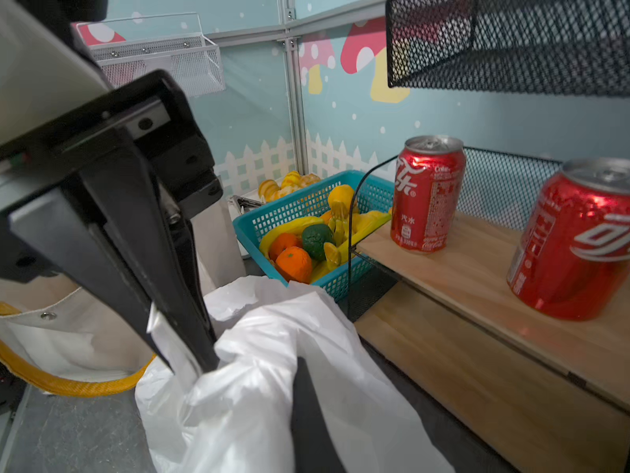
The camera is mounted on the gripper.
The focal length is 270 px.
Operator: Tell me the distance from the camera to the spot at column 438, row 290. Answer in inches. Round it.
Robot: 11 in
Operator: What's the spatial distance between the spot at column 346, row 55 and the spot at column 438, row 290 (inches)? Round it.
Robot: 21 in
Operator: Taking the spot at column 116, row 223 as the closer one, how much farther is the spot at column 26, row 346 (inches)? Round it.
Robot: 8 in
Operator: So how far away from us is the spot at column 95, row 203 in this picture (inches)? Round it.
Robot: 3 in
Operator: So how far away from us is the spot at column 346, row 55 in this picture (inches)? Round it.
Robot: 24 in
